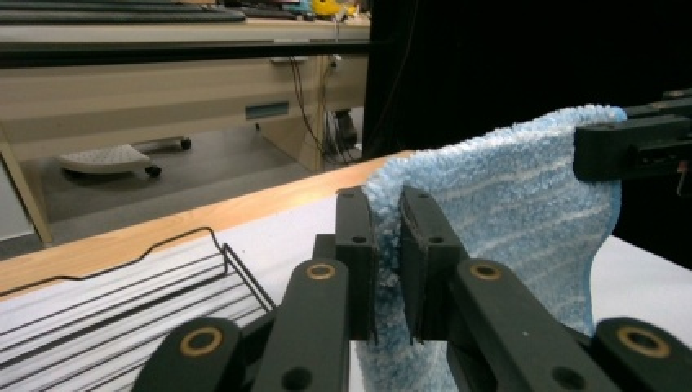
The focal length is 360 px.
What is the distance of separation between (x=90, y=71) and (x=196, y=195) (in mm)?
637

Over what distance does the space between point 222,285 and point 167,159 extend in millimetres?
1718

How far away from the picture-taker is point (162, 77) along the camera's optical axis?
1.267m

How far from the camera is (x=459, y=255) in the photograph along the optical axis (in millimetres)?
76

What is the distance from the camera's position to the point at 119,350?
0.304 metres

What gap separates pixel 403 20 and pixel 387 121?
0.409m

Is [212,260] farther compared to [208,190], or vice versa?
[208,190]

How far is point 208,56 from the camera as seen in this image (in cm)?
101.7

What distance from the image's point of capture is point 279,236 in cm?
46.1

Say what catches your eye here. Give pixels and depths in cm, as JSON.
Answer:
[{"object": "towel", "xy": [505, 221], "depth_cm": 14.3}]

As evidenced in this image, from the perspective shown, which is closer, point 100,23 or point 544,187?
point 544,187

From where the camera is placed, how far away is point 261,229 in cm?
46.8

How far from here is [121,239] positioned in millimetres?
453

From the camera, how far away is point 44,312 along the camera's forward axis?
1.078 ft

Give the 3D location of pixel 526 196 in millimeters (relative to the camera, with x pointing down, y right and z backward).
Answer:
(0, 74, -144)

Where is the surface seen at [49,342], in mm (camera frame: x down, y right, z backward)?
(126, -257, -304)

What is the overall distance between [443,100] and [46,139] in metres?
1.483

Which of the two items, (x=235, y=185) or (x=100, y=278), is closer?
(x=100, y=278)
